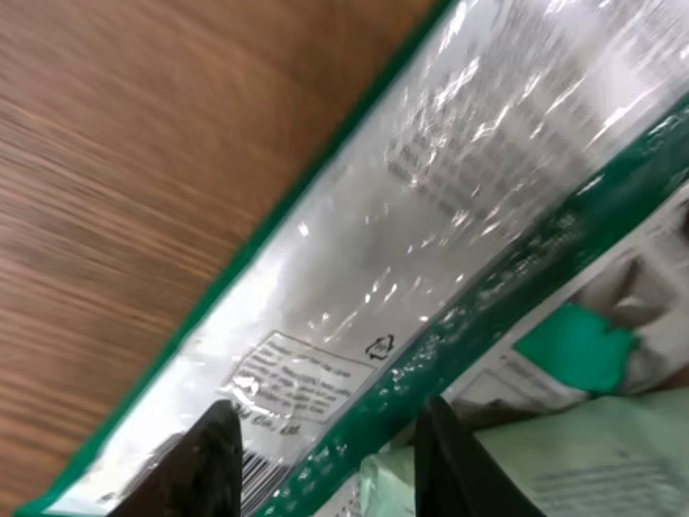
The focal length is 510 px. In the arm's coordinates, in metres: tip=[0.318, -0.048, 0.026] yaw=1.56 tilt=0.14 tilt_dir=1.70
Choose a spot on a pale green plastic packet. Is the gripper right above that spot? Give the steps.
Pale green plastic packet: at (667, 458)
Going straight down, the gripper lands at: (307, 323)
Error right in the image ≈ 0.094 m
Error up in the image ≈ -0.036 m
Image right, in the arm's axes = (cos(yaw), sin(yaw)) = (cos(1.56), sin(1.56)) = (0.011, 1.000)
Image up, in the arm's axes = (-sin(yaw), cos(yaw)) = (-1.000, 0.011)
Move = error right · image right + error up · image up = 0.094 · (0.011, 1.000) + (-0.036) · (-1.000, 0.011) = (0.037, 0.094) m
Target = tip + move = (0.318, -0.048) + (0.037, 0.094) = (0.355, 0.046) m
Distance to move = √(0.037² + 0.094²) = 0.101 m
Lined up (within 0.02 m)? 0.101 ≥ 0.02, so no
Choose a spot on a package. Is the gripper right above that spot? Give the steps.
Package: at (577, 80)
Going straight down, the gripper lands at: (307, 323)
Error right in the image ≈ 0.058 m
Error up in the image ≈ 0.059 m
Image right, in the arm's axes = (cos(yaw), sin(yaw)) = (cos(1.56), sin(1.56)) = (0.011, 1.000)
Image up, in the arm's axes = (-sin(yaw), cos(yaw)) = (-1.000, 0.011)
Move = error right · image right + error up · image up = 0.058 · (0.011, 1.000) + 0.059 · (-1.000, 0.011) = (-0.058, 0.059) m
Target = tip + move = (0.318, -0.048) + (-0.058, 0.059) = (0.260, 0.011) m
Distance to move = √((-0.058)² + 0.059²) = 0.083 m
Lined up (within 0.02 m)? 0.083 ≥ 0.02, so no
